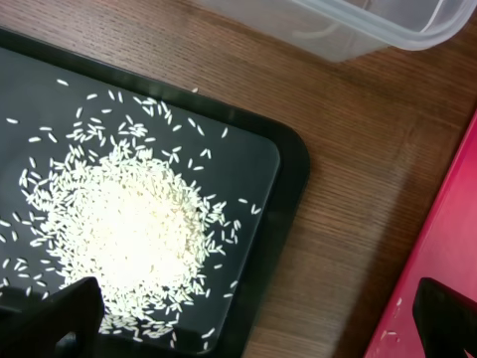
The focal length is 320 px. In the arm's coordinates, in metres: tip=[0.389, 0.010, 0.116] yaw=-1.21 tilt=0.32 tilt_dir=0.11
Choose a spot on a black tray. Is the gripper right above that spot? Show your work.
Black tray: at (261, 157)
Where the gripper would land: (244, 203)
Offset right in the picture ~ 0.012 m
Offset up in the picture ~ 0.031 m
Picture right, in the arm's axes = (cos(yaw), sin(yaw)) = (cos(-1.21), sin(-1.21)) = (0.353, -0.936)
Picture up, in the arm's axes = (-sin(yaw), cos(yaw)) = (0.936, 0.353)
Move = offset right * picture right + offset up * picture up = 0.012 * (0.353, -0.936) + 0.031 * (0.936, 0.353) = (0.033, 0.000) m
New position = tip + move = (0.389, 0.010) + (0.033, 0.000) = (0.422, 0.010) m
Distance to move = sqrt(0.033**2 + 0.000**2) = 0.033 m
Lined up (within 0.02 m)? 0.033 >= 0.02, so no
